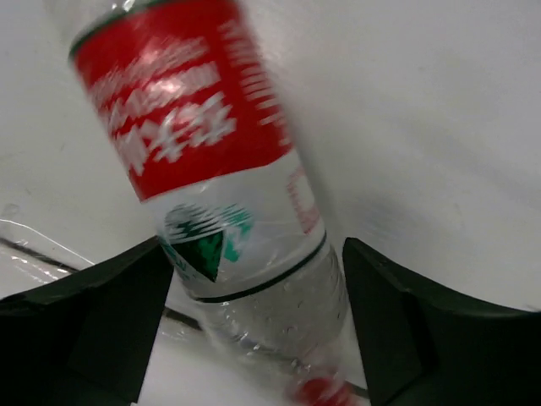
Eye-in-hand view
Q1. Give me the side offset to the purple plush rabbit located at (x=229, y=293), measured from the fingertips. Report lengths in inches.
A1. Purple plush rabbit not visible.

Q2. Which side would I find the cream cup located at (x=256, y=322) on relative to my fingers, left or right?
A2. Not found.

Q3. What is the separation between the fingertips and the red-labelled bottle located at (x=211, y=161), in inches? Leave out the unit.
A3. 2.3

